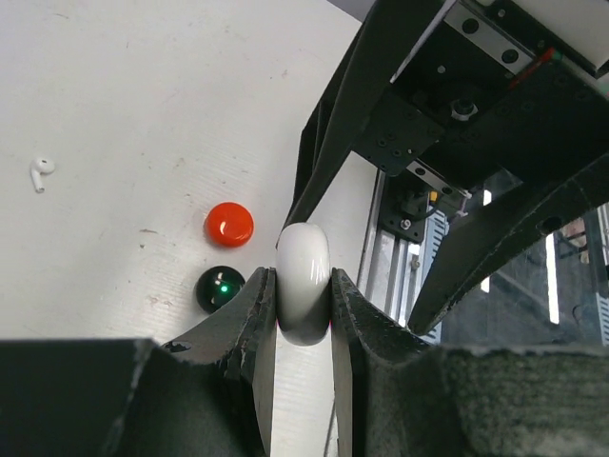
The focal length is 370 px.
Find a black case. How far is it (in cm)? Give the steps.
Location: (220, 288)
Endpoints: (200, 303), (233, 270)
Span in the image = sqrt((233 - 200)^2 + (303 - 270)^2) = 47 px
Physical span ≈ 4.4 cm
Distance from the camera = focal length * physical span / span in the image = 370 * 4.4 / 47 = 34.6 cm
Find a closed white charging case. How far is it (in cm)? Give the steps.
Location: (303, 286)
Endpoints: (303, 223), (303, 346)
Span in the image = 346 - 223 = 123 px
Physical span ≈ 4.6 cm
Distance from the camera = focal length * physical span / span in the image = 370 * 4.6 / 123 = 13.8 cm
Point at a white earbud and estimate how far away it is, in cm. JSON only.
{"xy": [41, 171], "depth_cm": 33.7}
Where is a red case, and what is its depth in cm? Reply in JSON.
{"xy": [229, 225], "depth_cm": 38.0}
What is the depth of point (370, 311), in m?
0.097
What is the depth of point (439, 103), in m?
0.179
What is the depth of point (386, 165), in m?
0.215
